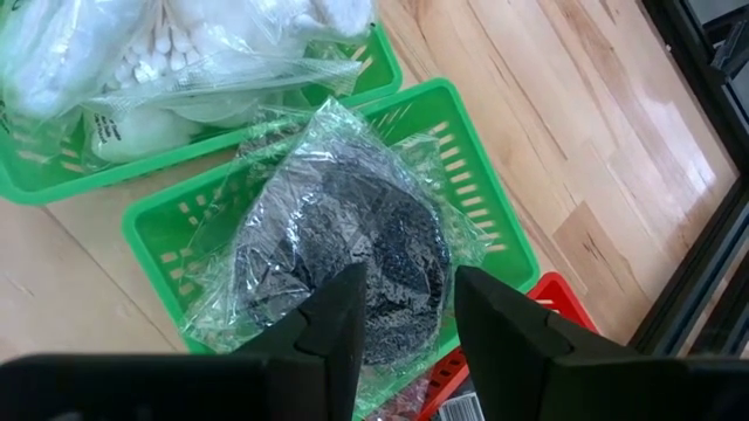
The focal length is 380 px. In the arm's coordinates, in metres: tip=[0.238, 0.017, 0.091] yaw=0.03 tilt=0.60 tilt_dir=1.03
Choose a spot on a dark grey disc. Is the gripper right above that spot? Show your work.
Dark grey disc: at (350, 244)
Spot straight below the gripper: (368, 273)
Offset right in the picture: about -0.008 m
Offset up in the picture: about 0.010 m
Picture right, in the arm's axes = (cos(yaw), sin(yaw)) = (cos(0.03), sin(0.03)) = (1.000, 0.030)
Picture up, in the arm's axes = (-sin(yaw), cos(yaw)) = (-0.030, 1.000)
Move = offset right * picture right + offset up * picture up = -0.008 * (1.000, 0.030) + 0.010 * (-0.030, 1.000) = (-0.008, 0.010) m
Target = tip + move = (0.238, 0.017) + (-0.008, 0.010) = (0.230, 0.027) m
Distance to move = sqrt((-0.008)^2 + 0.010^2) = 0.013 m
Lined up (within 0.02 m)? 0.013 < 0.02, so yes
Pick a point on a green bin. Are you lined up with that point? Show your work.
Green bin: at (492, 211)
Spot straight below the gripper: (368, 273)
Offset right in the picture: about 0.074 m
Offset up in the picture: about 0.030 m
Picture right, in the arm's axes = (cos(yaw), sin(yaw)) = (cos(0.03), sin(0.03)) = (1.000, 0.030)
Picture up, in the arm's axes = (-sin(yaw), cos(yaw)) = (-0.030, 1.000)
Move = offset right * picture right + offset up * picture up = 0.074 * (1.000, 0.030) + 0.030 * (-0.030, 1.000) = (0.073, 0.032) m
Target = tip + move = (0.238, 0.017) + (0.073, 0.032) = (0.311, 0.049) m
Distance to move = sqrt(0.073^2 + 0.032^2) = 0.080 m
Lined up (within 0.02 m)? 0.080 >= 0.02, so no
